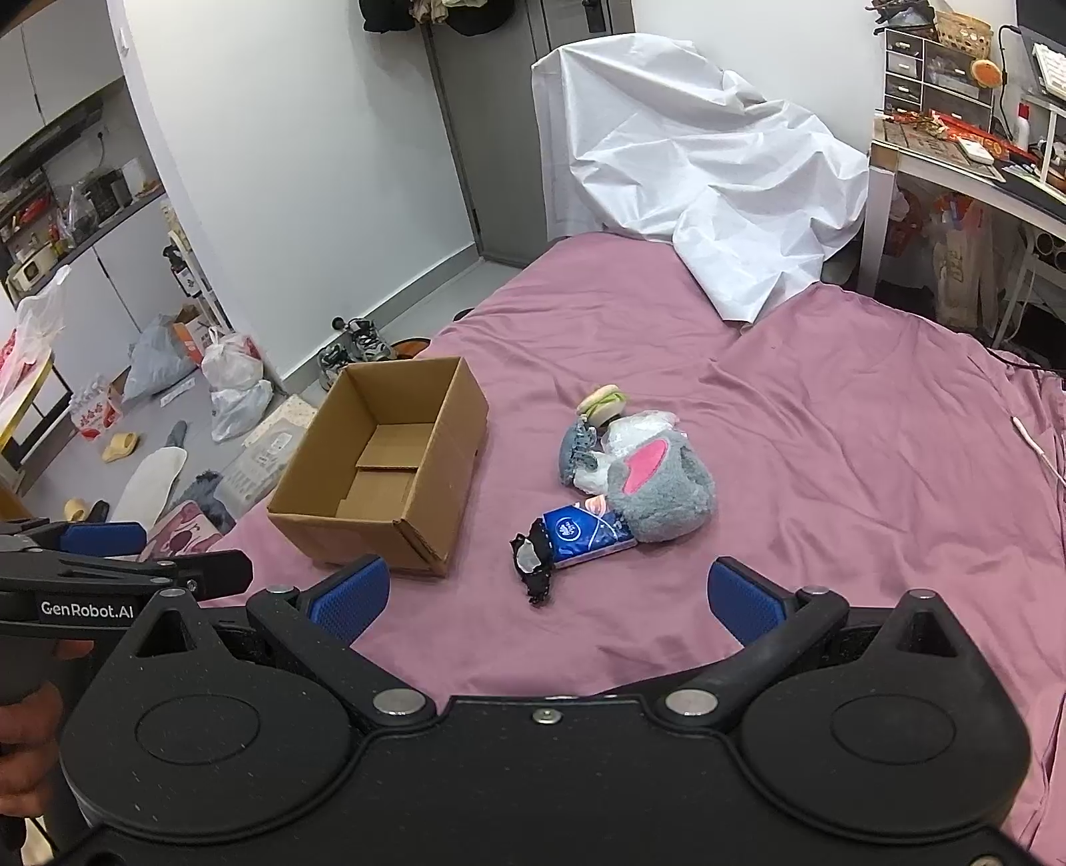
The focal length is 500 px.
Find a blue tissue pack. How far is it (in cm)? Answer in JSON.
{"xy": [586, 530], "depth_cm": 40.6}
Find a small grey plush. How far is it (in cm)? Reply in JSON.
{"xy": [675, 500], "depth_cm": 36.2}
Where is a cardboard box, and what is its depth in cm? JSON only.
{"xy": [379, 473], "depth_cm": 52.7}
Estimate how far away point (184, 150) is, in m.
0.867
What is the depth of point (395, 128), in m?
1.334
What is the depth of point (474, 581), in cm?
42.1
